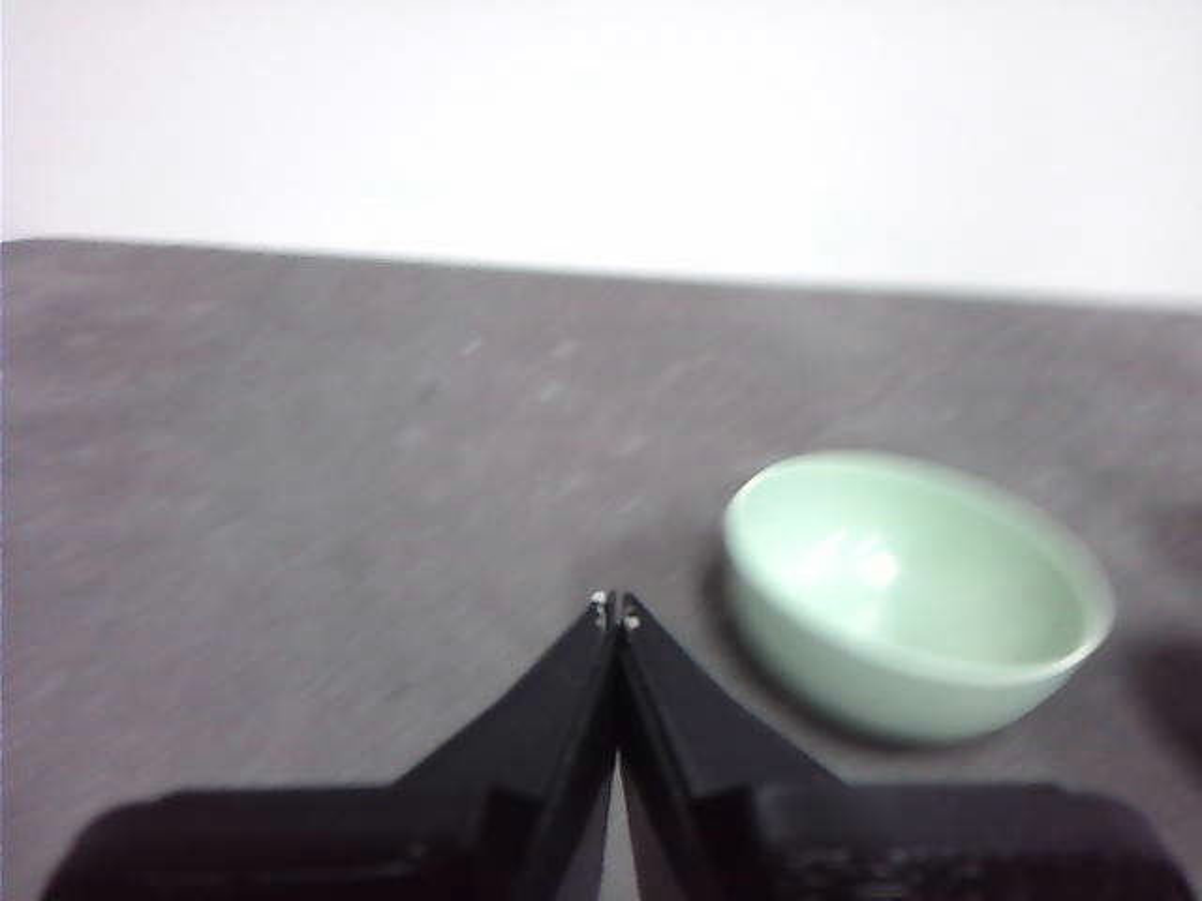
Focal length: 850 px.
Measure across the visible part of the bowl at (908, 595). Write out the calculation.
Physical size: about 12.6 cm
Edges: (727, 509), (1066, 678)
Size in the image = sqrt((1066 - 727)^2 + (678 - 509)^2) = 379 px
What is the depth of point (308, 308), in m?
0.620
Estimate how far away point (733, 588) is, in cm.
32.6
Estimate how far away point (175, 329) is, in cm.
55.9
